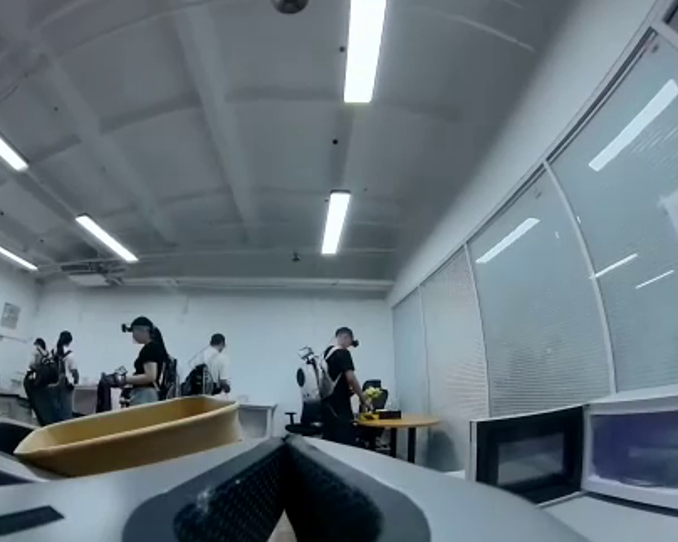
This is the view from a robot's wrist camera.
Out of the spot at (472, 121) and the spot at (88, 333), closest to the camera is the spot at (472, 121).
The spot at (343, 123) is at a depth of 2.59 meters.
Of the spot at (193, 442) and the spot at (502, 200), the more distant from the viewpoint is the spot at (502, 200).
